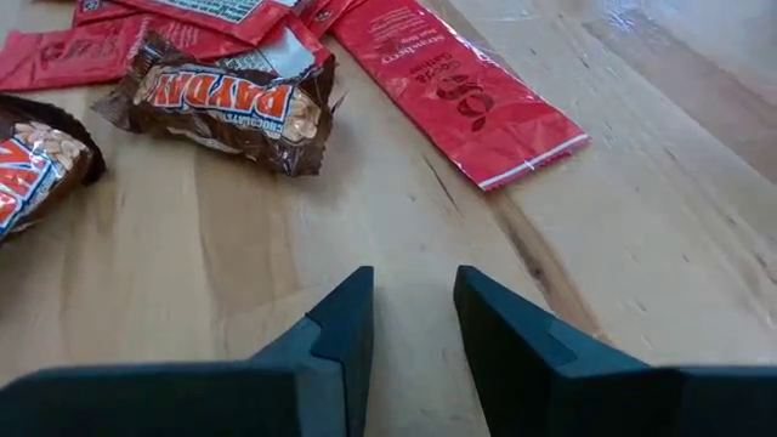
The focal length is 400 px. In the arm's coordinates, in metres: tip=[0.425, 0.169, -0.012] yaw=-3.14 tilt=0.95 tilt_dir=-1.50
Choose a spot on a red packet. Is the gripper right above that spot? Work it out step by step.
Red packet: at (455, 90)
Spot straight below the gripper: (424, 288)
Gap right in the image ≈ 0.016 m
Gap up in the image ≈ 0.080 m
Image right, in the arm's axes = (cos(yaw), sin(yaw)) = (cos(-3.14), sin(-3.14)) = (-1.000, -0.002)
Image up, in the arm's axes = (-sin(yaw), cos(yaw)) = (0.002, -1.000)
Move = gap right * image right + gap up * image up = 0.016 * (-1.000, -0.002) + 0.080 * (0.002, -1.000) = (-0.016, -0.080) m
Target = tip + move = (0.425, 0.169) + (-0.016, -0.080) = (0.409, 0.089) m
Length of the move = sqrt((-0.016)^2 + (-0.080)^2) = 0.082 m
Lined up (within 0.02 m)? 0.082 >= 0.02, so no
